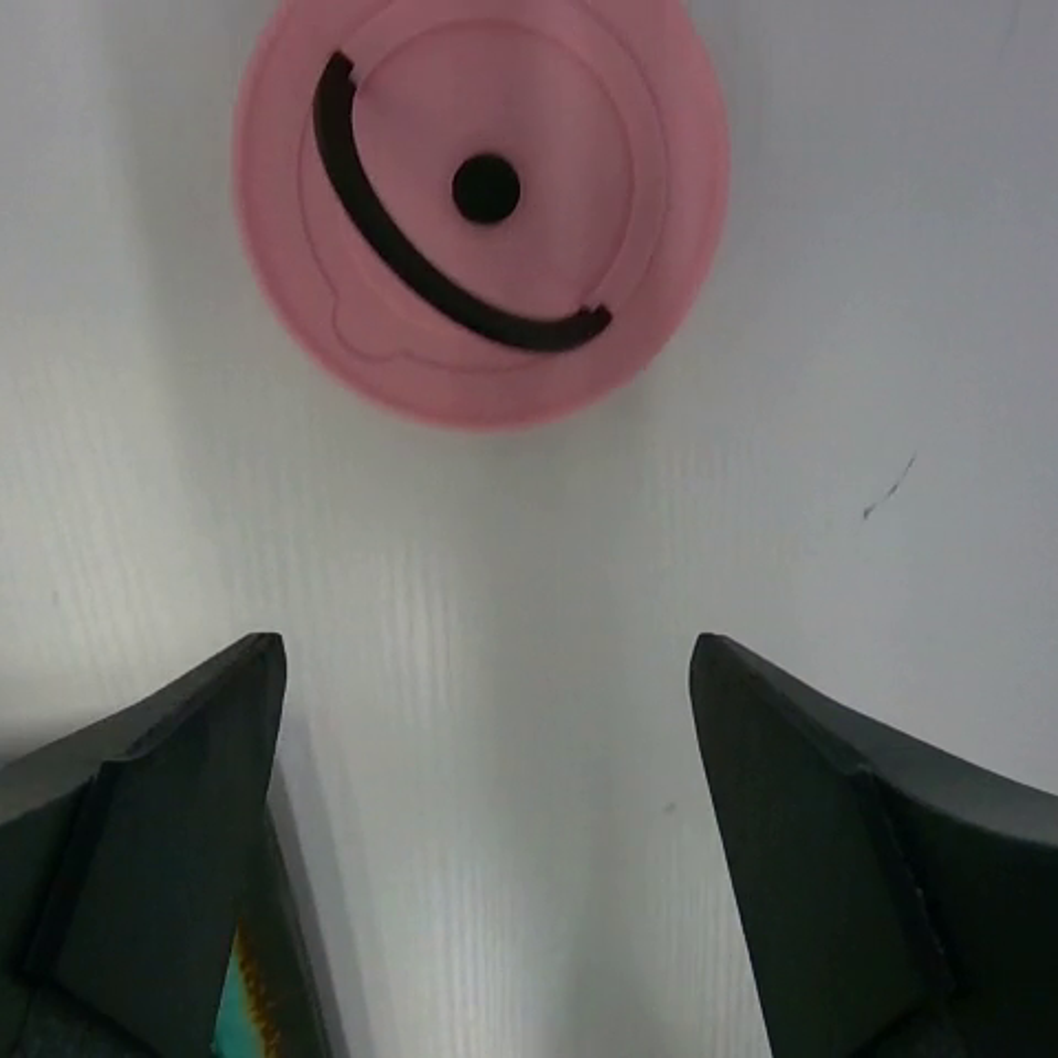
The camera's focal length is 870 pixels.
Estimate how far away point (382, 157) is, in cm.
20.7
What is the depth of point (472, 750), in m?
0.288
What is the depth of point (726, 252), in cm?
23.9
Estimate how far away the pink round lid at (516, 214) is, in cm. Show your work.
True size ≈ 12.1 cm
Edges: (239, 214), (721, 214)
Apparent size = 721 − 239 = 482 px
Depth = focal length × true size ÷ apparent size = 870 × 12.1 ÷ 482 = 21.8 cm
